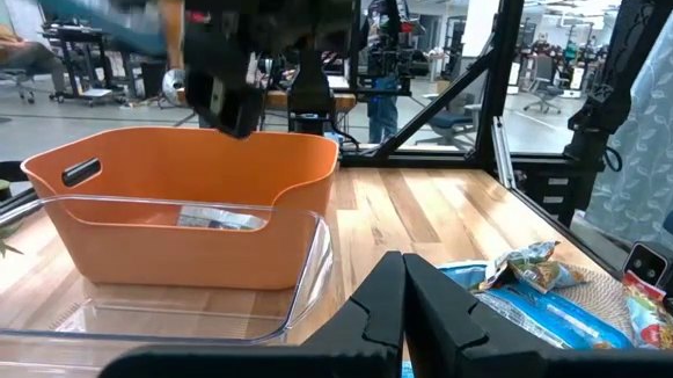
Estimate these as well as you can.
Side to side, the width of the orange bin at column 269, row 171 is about 9.6 inches.
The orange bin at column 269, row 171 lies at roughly 20.1 inches from the camera.
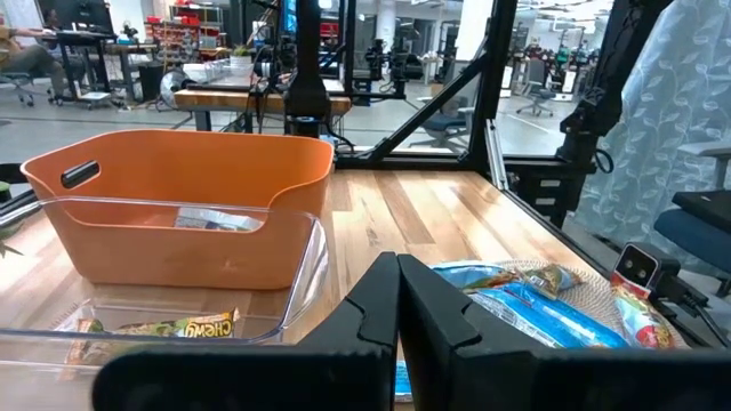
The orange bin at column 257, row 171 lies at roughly 20.1 inches from the camera.
